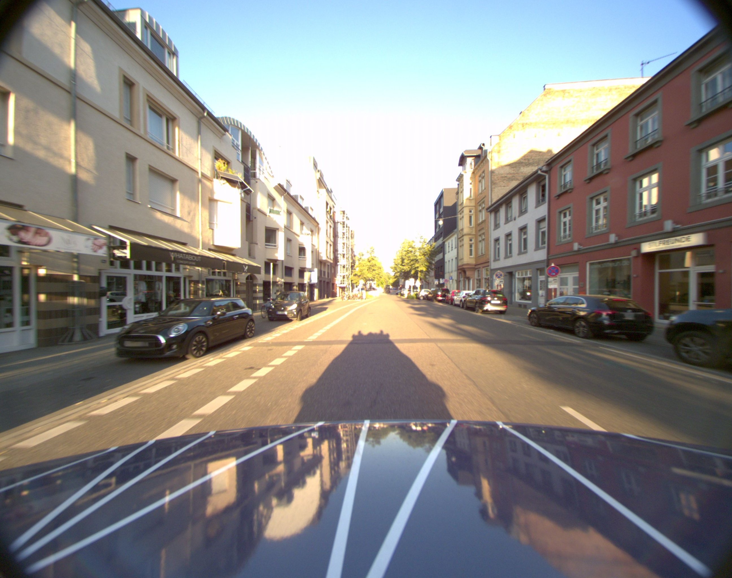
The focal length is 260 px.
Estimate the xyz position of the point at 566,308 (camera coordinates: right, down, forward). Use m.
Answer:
(7.22, 0.61, 9.34)

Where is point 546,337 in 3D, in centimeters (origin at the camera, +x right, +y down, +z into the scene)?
(624, 161, 898)

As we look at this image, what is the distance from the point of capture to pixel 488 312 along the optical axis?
19354 mm

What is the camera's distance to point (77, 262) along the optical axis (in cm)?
770

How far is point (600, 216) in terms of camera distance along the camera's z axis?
1334 centimetres

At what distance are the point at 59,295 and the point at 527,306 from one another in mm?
24224

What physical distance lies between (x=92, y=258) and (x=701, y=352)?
14.6 meters

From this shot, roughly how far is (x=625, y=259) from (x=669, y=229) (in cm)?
225

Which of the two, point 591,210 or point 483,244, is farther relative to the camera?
point 483,244

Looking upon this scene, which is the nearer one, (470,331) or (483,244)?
(470,331)

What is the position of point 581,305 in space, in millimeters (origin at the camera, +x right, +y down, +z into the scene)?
(7365, 481, 8844)

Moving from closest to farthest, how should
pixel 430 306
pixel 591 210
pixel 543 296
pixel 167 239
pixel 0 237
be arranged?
pixel 0 237 → pixel 167 239 → pixel 591 210 → pixel 543 296 → pixel 430 306

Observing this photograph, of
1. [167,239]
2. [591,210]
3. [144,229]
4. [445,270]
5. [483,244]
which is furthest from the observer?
[445,270]

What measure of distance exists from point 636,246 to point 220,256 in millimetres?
19756

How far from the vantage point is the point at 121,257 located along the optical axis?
332 inches

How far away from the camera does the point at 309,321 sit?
14.4 m

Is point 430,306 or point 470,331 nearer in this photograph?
point 470,331

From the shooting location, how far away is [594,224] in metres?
13.5

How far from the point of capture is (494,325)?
11708 mm

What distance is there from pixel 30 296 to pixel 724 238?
67.0 feet

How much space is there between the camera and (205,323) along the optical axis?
21.9 ft

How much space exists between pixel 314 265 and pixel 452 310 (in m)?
19.8

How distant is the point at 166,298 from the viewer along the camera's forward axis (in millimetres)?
11512
